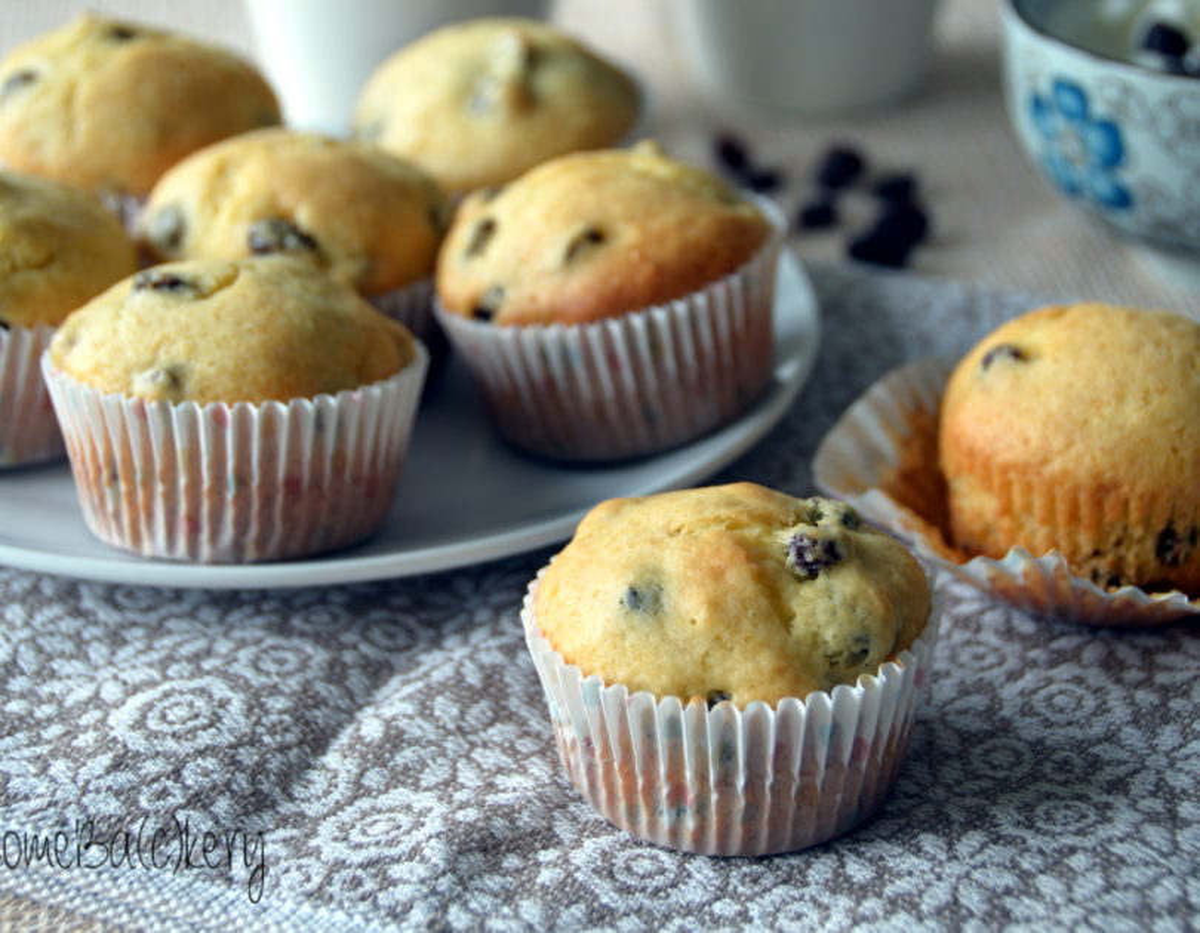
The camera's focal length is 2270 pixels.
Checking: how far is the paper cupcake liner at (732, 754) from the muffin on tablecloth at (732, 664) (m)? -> The distance is about 0.016m.
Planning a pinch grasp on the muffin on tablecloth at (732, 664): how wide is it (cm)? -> Maybe 6.9cm.
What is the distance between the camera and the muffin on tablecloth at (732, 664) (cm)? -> It's about 39.2cm away.
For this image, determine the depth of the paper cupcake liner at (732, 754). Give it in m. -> Somewhere near 0.391m.
